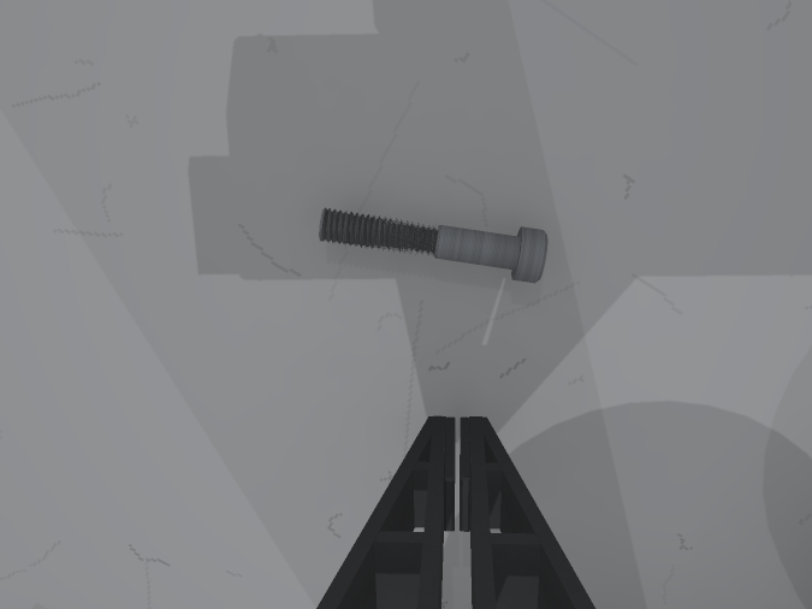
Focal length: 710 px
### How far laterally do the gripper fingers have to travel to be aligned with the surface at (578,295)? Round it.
Right by 2 centimeters.

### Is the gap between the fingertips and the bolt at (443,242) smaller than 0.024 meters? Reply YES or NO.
NO.

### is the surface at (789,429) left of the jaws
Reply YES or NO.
NO.

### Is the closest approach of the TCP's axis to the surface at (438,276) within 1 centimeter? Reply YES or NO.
NO.

